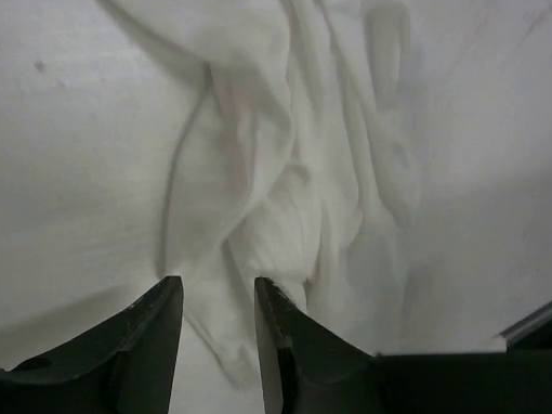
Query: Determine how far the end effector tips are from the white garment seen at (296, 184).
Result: Around 8.0 cm, I'd say.
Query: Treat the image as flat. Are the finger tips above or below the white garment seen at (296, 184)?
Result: The finger tips appear below the white garment seen at (296, 184) in the image.
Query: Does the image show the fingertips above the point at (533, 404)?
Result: Yes.
